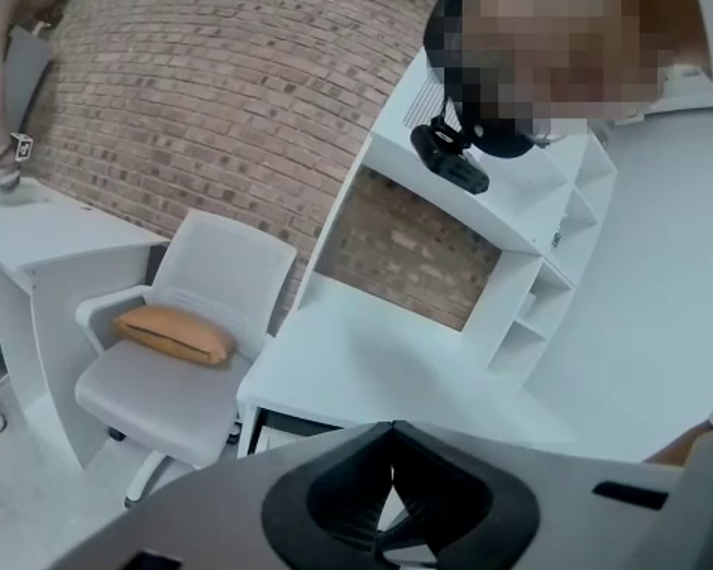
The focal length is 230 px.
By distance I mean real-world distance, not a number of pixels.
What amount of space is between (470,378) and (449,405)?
0.26 meters

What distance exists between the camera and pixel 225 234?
77.8cm

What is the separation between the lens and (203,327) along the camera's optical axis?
65.3 centimetres

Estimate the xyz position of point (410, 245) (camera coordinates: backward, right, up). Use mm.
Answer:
(-905, 216, 165)

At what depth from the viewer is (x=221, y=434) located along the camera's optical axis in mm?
480

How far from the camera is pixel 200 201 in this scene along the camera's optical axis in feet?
2.56

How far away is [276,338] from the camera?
0.43 meters

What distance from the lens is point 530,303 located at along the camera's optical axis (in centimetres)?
76.6

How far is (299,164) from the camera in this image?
0.80 meters

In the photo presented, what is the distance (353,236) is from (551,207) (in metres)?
0.77

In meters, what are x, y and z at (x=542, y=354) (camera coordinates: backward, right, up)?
(-0.792, 0.840, -0.301)

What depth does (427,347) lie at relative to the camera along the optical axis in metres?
0.75

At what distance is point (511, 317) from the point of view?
694 millimetres

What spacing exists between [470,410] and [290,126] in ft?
3.48

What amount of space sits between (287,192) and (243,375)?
25.88 inches

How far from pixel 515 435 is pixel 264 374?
54.4 cm

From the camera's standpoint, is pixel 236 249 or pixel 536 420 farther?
pixel 236 249

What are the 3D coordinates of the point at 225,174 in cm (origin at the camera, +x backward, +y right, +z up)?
(-77.3, -48.5, 41.2)

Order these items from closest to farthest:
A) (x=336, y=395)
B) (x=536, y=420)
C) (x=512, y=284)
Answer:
(x=336, y=395) < (x=536, y=420) < (x=512, y=284)

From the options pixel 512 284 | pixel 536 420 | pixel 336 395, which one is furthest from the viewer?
pixel 512 284

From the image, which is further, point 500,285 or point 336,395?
point 500,285

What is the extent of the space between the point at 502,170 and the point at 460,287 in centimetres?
54.4

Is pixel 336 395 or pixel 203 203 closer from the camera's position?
pixel 336 395
